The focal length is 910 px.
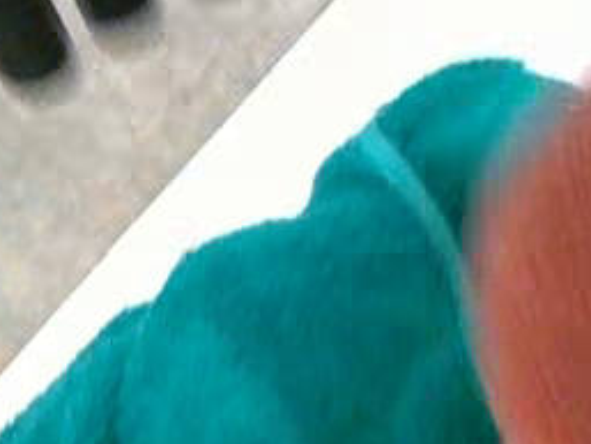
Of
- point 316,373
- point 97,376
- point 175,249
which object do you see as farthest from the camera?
point 175,249

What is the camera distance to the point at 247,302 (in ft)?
0.807

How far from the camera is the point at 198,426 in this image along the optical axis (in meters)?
0.233

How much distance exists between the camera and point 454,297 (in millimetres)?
208

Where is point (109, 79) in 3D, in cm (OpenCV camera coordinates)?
(-11.2, -8.6, 55.6)

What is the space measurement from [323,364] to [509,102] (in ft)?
0.330

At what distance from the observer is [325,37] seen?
1.773ft

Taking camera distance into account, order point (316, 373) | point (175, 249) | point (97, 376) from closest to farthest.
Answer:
point (316, 373), point (97, 376), point (175, 249)

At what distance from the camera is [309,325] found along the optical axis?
231 millimetres

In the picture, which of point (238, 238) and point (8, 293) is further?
point (8, 293)

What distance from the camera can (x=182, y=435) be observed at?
0.236m

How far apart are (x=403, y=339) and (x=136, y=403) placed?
0.083m

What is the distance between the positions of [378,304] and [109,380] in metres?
0.087

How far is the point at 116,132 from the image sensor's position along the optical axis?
22.26 inches

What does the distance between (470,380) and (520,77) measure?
12.3 centimetres

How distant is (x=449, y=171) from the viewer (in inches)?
9.76

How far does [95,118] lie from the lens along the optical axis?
0.560m

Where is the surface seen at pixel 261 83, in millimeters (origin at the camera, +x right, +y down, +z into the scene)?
(-21, -87, 575)

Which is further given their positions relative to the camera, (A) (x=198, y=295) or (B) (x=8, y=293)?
(B) (x=8, y=293)

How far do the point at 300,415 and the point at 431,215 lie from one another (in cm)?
5.9

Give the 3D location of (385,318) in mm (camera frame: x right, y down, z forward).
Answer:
(22, 24, 219)

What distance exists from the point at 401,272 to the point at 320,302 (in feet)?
0.076
